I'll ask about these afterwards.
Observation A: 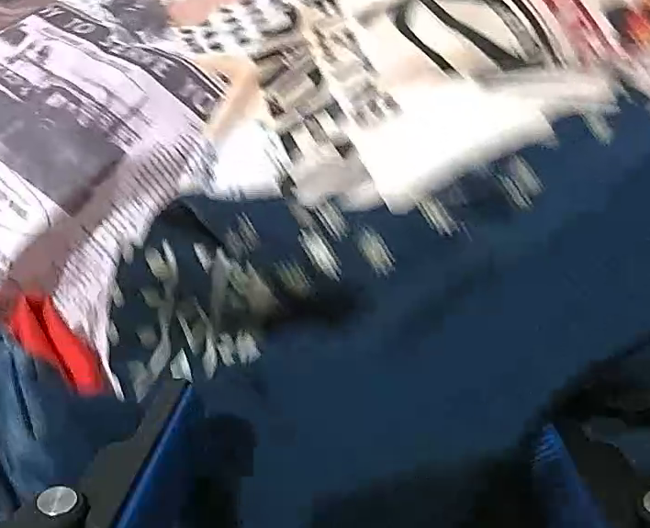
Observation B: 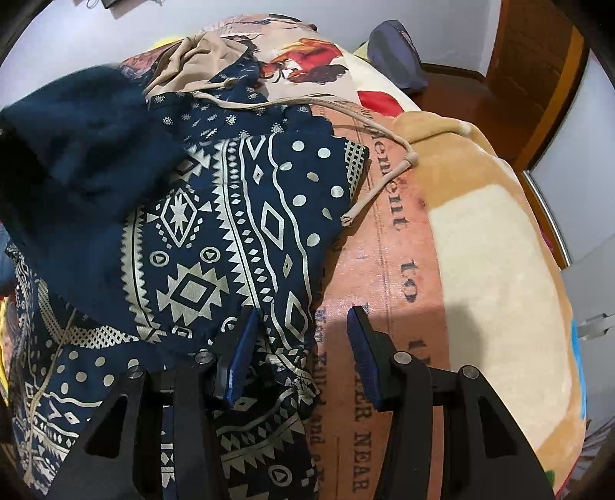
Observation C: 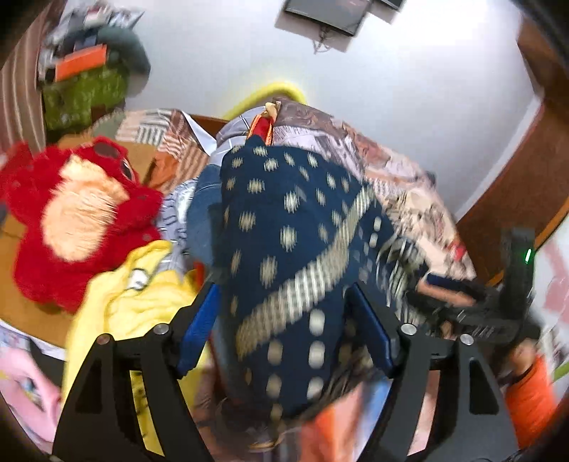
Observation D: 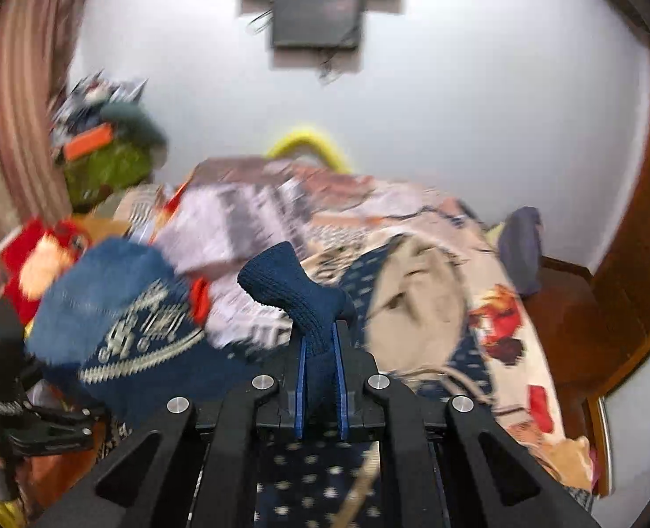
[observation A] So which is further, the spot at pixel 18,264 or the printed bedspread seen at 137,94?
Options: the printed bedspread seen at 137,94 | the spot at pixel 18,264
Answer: the printed bedspread seen at 137,94
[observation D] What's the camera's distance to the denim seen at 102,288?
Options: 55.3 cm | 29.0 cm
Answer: 29.0 cm
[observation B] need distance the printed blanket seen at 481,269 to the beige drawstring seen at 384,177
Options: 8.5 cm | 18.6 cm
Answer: 8.5 cm
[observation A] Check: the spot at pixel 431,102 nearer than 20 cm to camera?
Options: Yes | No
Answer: No
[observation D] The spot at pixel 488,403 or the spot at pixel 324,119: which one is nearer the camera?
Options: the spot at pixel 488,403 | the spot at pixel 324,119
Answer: the spot at pixel 488,403
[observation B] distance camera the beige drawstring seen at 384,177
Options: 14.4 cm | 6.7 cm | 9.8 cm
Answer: 14.4 cm
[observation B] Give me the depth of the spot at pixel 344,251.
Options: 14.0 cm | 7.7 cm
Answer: 14.0 cm
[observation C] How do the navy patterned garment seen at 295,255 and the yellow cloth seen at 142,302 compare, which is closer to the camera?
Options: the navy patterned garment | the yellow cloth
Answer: the navy patterned garment
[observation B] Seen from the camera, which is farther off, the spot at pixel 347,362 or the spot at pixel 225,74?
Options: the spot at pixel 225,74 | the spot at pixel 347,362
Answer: the spot at pixel 225,74
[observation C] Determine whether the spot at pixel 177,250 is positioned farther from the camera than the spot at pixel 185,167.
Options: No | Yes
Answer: No
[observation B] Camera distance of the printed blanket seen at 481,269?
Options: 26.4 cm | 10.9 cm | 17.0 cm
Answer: 10.9 cm
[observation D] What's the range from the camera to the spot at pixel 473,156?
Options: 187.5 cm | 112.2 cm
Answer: 112.2 cm
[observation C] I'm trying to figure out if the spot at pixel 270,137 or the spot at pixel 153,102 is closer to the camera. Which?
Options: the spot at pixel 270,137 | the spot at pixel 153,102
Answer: the spot at pixel 270,137
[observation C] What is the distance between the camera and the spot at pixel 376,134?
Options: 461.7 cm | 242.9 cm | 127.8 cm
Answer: 127.8 cm
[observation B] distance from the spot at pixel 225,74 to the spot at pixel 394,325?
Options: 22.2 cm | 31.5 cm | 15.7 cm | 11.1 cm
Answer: 31.5 cm
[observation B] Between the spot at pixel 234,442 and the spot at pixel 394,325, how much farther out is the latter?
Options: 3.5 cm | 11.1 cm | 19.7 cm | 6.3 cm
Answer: 3.5 cm
